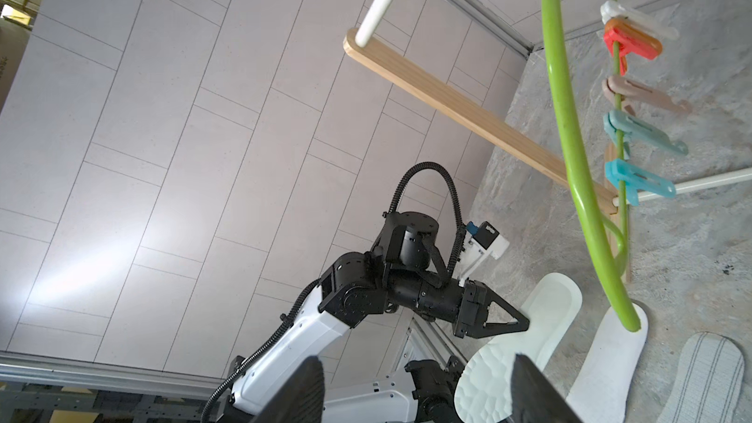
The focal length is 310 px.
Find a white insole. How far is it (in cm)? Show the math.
Location: (483, 399)
Opposite edges: (464, 422), (568, 277)
Size in the image = sqrt((568 - 464)**2 + (422 - 277)**2) = 178 px
True size ~ 23.8 cm
Depth = focal length * true size / size in the image = 310 * 23.8 / 178 = 41.4 cm
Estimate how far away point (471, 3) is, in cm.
80.7
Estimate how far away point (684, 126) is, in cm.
45.5
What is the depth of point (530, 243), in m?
0.630
